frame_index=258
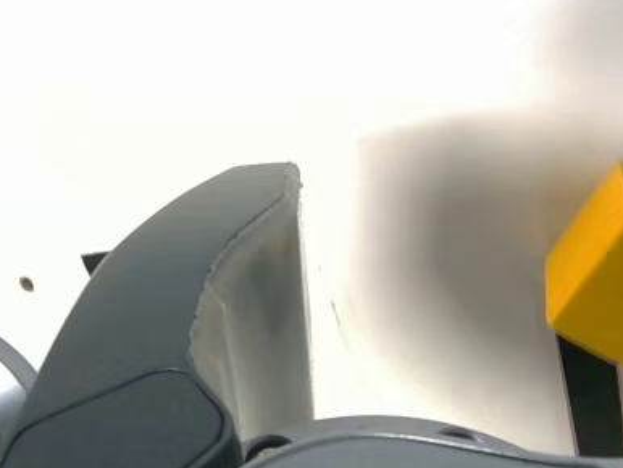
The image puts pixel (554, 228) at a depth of 207 millimetres.
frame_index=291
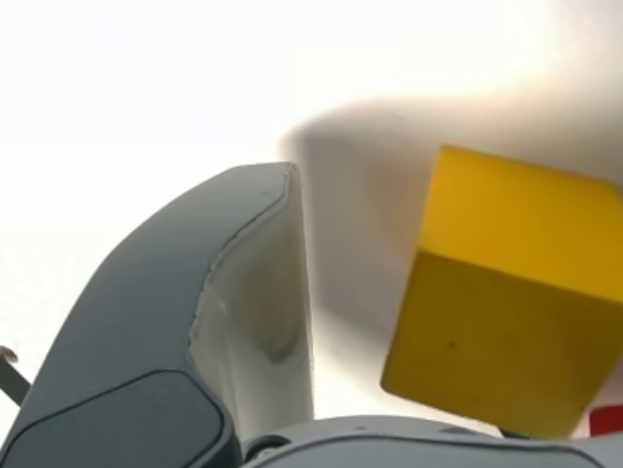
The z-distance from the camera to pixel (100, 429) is 69 millimetres.
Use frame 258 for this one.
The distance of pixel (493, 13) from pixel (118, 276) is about 142 millimetres.
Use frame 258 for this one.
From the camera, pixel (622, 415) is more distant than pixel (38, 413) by 159 millimetres.
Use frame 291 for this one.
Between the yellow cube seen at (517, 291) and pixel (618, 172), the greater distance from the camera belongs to pixel (618, 172).
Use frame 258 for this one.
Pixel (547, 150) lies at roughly 196 millimetres from the camera.
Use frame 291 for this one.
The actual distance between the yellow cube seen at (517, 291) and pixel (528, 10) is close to 54 millimetres.
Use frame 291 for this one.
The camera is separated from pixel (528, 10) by 122 millimetres.
